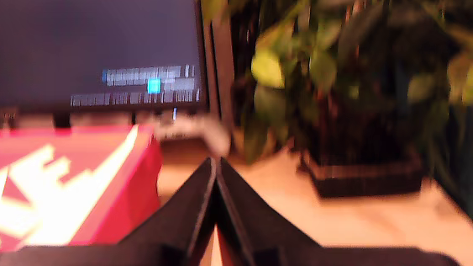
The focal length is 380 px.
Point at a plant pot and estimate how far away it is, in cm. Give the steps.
Location: (399, 176)
Edges: (310, 175), (423, 169)
Span in pixels = √((423 − 310)² + (175 − 169)²) = 113 px
Actual span ≈ 12.1 cm
Depth = focal length × actual span ÷ span in pixels = 380 × 12.1 ÷ 113 = 40.7 cm
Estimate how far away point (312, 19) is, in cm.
39.8
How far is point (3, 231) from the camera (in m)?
0.279
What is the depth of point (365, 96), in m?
0.421
